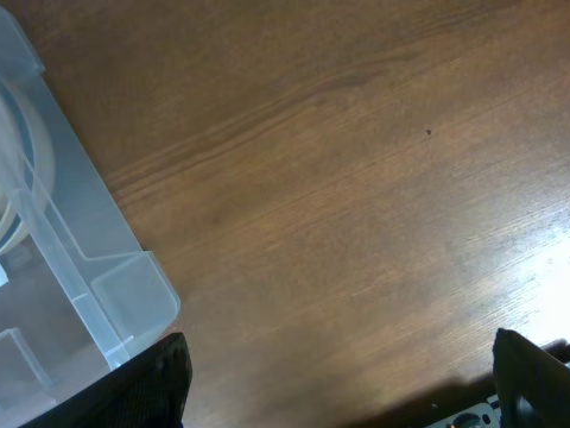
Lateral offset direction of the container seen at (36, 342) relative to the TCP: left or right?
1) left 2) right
1) left
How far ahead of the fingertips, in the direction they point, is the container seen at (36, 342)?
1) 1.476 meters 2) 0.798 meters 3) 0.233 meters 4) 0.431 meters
3) 0.233 meters
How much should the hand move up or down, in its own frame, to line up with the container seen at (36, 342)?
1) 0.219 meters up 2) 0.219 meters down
2) 0.219 meters down
